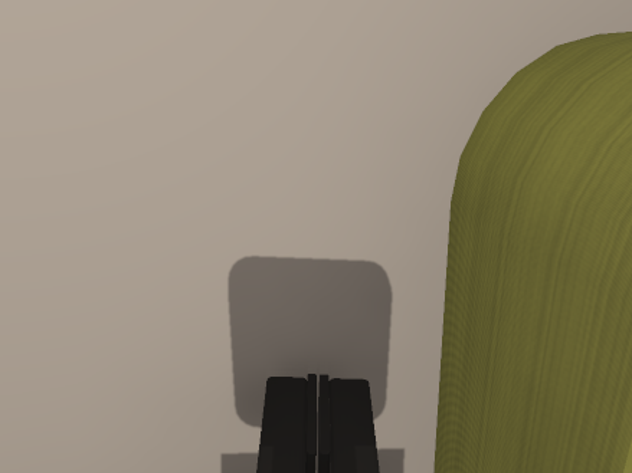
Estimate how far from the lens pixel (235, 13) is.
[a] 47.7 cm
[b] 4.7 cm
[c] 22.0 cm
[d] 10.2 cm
[d] 10.2 cm
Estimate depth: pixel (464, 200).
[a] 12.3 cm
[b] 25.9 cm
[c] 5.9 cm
[a] 12.3 cm
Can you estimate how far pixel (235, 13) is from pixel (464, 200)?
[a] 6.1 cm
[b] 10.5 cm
[a] 6.1 cm
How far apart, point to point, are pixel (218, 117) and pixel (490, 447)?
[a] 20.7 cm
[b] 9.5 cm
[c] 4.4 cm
[b] 9.5 cm
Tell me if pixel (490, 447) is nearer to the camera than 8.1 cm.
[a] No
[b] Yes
[a] No
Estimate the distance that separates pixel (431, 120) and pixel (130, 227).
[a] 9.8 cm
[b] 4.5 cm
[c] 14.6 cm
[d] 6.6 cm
[d] 6.6 cm
